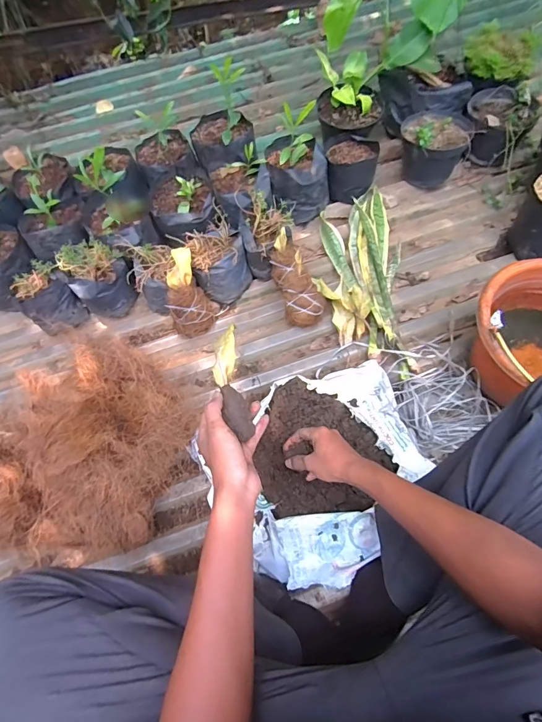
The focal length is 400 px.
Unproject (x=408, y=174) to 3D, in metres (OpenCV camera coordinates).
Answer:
(0.369, -0.501, 1.062)

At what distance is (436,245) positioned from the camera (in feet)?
3.280

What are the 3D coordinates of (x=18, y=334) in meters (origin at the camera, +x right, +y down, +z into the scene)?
(-0.608, -0.063, 0.952)

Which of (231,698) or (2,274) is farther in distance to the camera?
(2,274)

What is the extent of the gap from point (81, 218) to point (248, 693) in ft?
3.090

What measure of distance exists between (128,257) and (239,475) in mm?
663

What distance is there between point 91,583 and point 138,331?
60.0 centimetres

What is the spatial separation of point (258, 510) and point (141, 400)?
29.7 centimetres

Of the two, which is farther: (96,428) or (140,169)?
(140,169)

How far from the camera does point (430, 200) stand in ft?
3.457

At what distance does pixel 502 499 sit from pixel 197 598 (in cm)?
33.8

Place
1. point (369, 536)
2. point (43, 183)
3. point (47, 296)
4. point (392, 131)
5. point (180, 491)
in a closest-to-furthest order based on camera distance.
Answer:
1. point (369, 536)
2. point (180, 491)
3. point (47, 296)
4. point (43, 183)
5. point (392, 131)

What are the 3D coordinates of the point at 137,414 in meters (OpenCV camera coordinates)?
(-0.246, 0.099, 0.731)

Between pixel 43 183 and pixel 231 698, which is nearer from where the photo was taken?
pixel 231 698

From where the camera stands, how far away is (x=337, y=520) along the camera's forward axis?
0.627 metres

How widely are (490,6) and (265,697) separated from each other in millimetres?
2153

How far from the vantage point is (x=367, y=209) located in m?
1.016

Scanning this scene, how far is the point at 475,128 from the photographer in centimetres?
95.5

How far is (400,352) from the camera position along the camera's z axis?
0.808 meters

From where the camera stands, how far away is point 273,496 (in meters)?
0.682

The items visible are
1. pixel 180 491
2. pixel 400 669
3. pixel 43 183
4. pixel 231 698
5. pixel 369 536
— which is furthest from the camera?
pixel 43 183

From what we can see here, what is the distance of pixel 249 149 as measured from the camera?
907mm

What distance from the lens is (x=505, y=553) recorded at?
372mm
